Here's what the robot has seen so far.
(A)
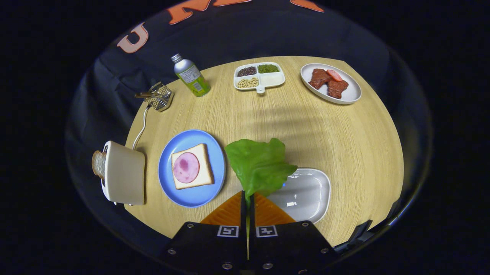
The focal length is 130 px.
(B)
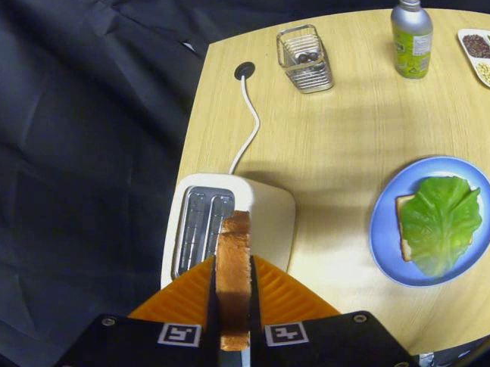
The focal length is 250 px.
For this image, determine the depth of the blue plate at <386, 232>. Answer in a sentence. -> I'd estimate 310 millimetres.
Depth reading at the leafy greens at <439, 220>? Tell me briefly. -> Depth: 257 millimetres.
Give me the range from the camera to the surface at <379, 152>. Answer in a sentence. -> That's 347 millimetres.
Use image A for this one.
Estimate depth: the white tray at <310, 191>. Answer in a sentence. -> The camera is 198 millimetres from the white tray at <310, 191>.
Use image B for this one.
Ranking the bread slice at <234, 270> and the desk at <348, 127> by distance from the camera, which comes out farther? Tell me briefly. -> Farther: the desk
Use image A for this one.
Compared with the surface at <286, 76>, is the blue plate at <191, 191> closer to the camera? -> Yes
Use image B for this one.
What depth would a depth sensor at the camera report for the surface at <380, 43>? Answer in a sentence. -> Its depth is about 357 millimetres.
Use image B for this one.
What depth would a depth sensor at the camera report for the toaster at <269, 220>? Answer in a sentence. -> It's roughly 298 millimetres from the lens.
